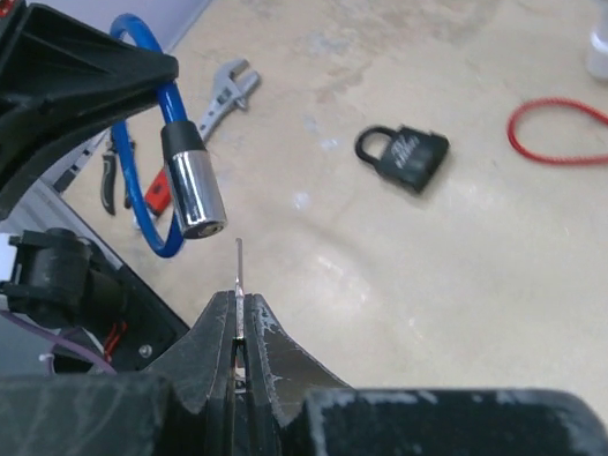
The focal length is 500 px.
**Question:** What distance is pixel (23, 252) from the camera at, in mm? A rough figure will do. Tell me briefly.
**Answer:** Roughly 450 millimeters.

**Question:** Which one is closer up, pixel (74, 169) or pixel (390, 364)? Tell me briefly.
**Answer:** It looks like pixel (390, 364) is nearer.

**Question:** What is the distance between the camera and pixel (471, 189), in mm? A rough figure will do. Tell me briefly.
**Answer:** About 473 millimeters.

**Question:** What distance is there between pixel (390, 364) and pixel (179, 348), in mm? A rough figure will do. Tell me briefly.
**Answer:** Looks like 370 millimeters.

